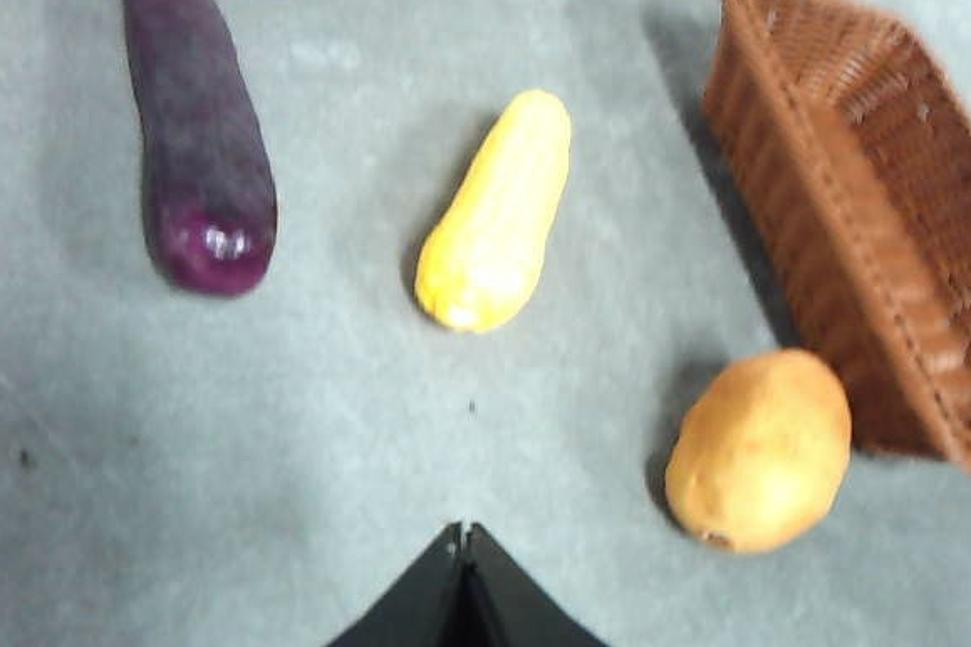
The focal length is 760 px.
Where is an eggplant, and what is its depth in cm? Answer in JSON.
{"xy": [202, 151], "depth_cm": 23.7}
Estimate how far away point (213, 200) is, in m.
0.23
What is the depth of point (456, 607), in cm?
10.9
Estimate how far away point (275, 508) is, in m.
0.24
